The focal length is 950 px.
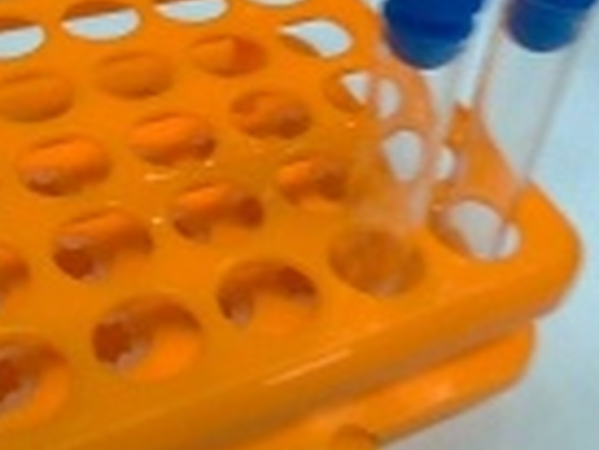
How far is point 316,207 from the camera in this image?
194 millimetres

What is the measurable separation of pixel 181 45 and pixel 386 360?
0.09 m

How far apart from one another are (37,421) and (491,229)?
0.09 meters

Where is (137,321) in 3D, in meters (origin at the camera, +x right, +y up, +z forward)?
(-0.028, -0.016, 0.168)

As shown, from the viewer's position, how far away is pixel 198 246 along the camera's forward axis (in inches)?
6.94

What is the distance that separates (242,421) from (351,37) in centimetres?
10.4

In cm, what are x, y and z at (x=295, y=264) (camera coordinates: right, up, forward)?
(-0.1, -0.7, 17.5)

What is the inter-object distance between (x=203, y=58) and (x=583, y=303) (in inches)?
4.44

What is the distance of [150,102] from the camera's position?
202mm

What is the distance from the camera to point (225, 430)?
163mm

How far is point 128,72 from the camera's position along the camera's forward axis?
0.21 meters

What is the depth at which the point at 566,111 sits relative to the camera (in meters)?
0.29

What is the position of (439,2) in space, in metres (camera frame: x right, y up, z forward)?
(0.020, 0.031, 0.130)

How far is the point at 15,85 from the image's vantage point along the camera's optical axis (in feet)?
0.67

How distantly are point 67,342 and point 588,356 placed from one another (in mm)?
129

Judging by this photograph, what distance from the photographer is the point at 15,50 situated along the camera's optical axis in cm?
23.5

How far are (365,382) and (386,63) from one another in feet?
0.20

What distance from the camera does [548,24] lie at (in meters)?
0.15
